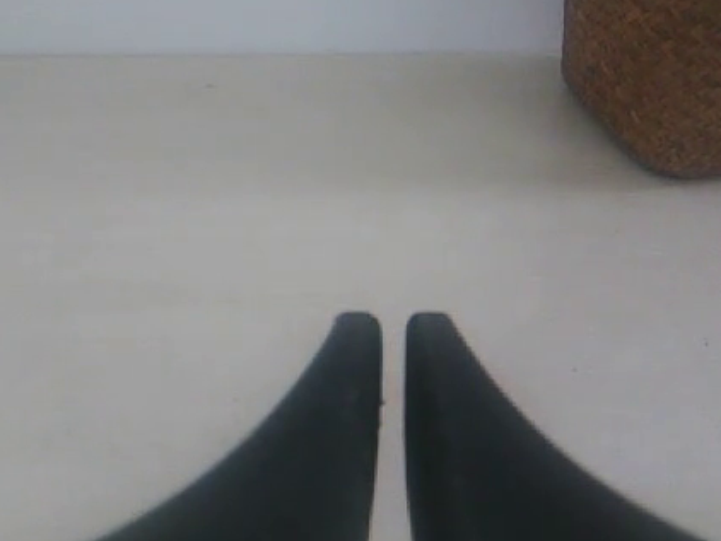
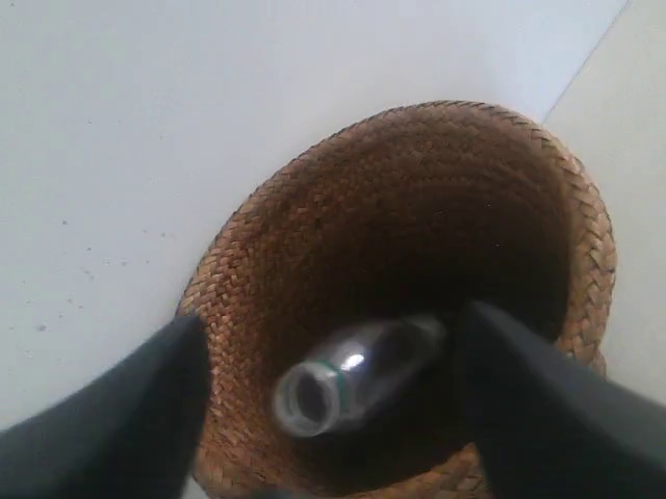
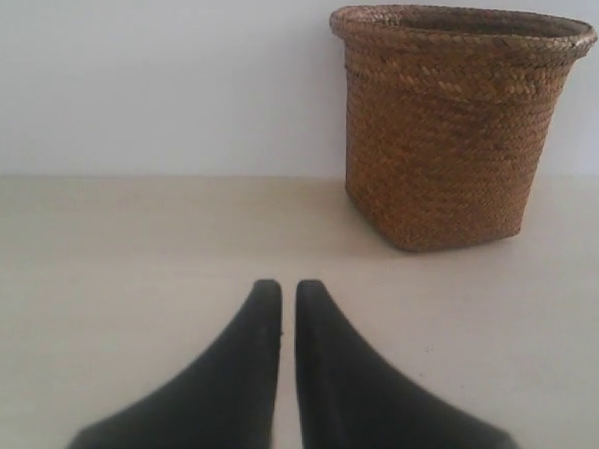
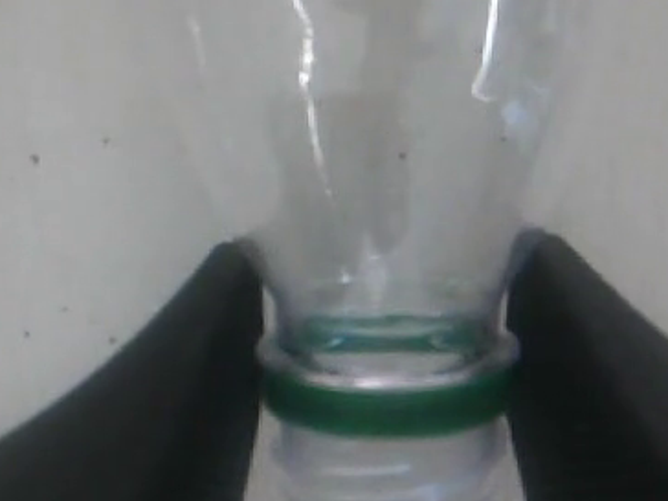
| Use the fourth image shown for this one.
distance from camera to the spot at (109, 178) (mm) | 148 |
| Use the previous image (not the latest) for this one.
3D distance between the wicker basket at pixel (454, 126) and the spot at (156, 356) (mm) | 323 |
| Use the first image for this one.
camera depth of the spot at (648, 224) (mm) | 471 |
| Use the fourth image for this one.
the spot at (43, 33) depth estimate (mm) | 148 |
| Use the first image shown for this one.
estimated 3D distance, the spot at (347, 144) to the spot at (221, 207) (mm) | 104 |
